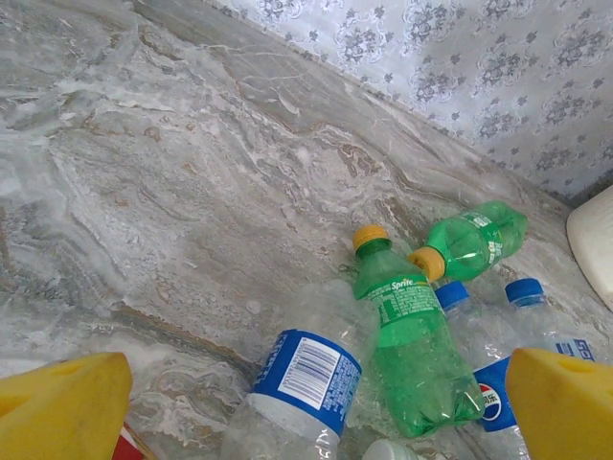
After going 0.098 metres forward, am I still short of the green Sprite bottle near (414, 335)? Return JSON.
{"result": true}

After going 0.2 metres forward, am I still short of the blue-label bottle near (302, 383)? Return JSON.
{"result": false}

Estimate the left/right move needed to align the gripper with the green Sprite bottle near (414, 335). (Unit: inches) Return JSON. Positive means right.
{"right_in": 2.6}

